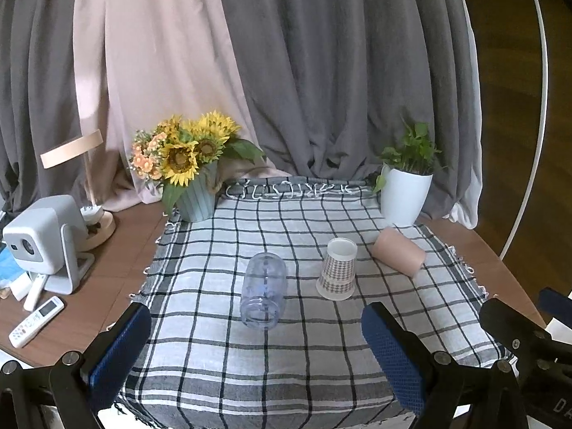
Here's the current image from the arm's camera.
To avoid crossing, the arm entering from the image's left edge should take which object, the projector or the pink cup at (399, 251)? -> the projector
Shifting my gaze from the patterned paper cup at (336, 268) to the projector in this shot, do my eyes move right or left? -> left
